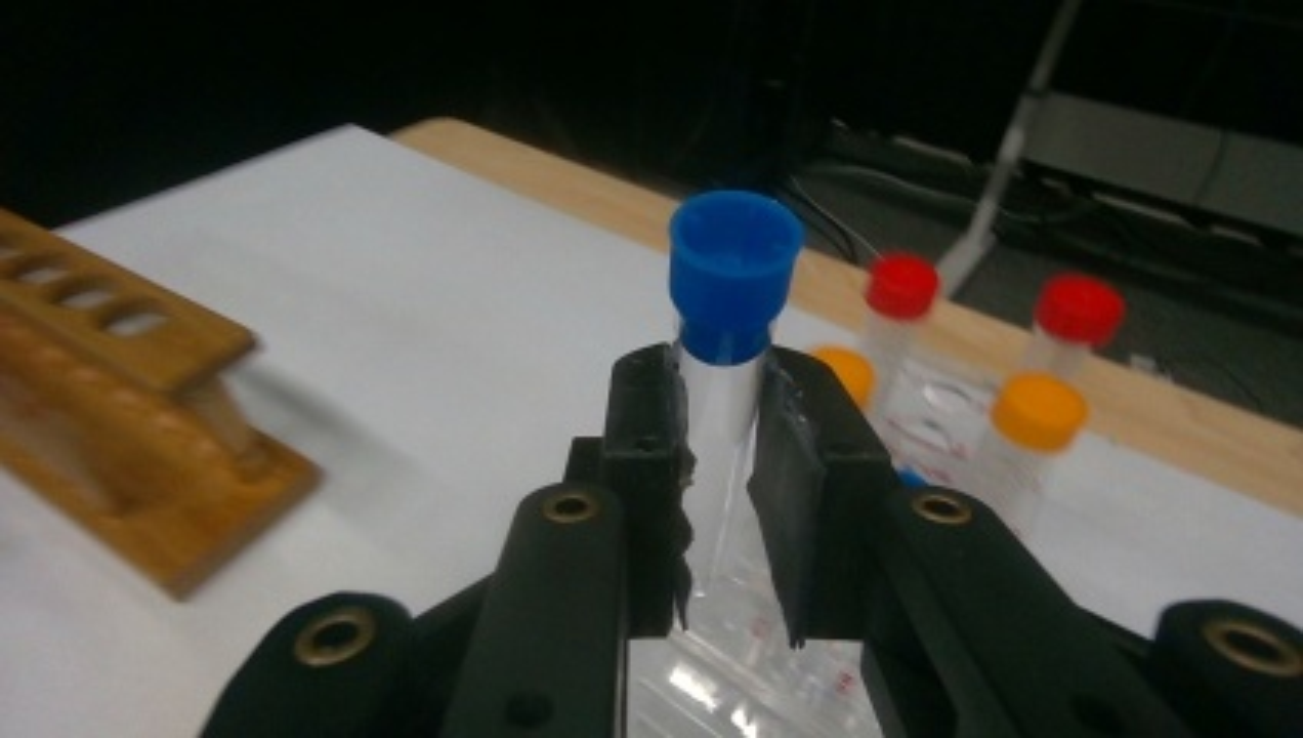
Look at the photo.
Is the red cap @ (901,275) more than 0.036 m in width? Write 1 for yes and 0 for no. 0
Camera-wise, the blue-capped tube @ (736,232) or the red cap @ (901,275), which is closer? Pretty sure it's the blue-capped tube.
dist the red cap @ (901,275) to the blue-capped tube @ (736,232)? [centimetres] That's roughly 14.7 cm.
